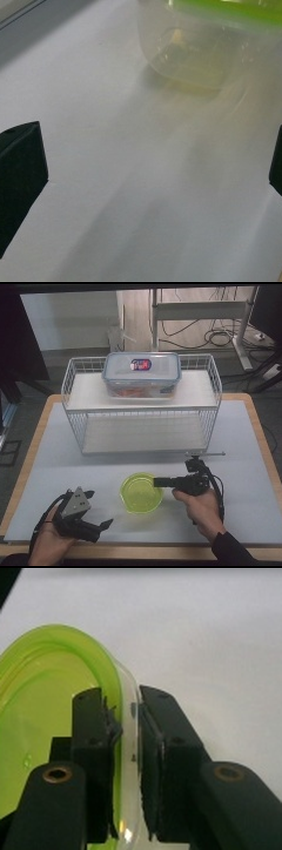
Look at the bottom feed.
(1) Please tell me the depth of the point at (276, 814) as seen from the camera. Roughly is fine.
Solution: Somewhere near 0.06 m.
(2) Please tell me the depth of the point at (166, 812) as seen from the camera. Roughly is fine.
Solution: Somewhere near 0.08 m.
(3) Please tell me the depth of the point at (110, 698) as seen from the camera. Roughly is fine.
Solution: Somewhere near 0.12 m.
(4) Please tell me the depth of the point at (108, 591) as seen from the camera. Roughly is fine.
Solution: Somewhere near 0.27 m.
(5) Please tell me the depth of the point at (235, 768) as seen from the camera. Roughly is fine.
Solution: Somewhere near 0.08 m.
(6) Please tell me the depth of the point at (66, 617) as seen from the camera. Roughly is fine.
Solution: Somewhere near 0.30 m.
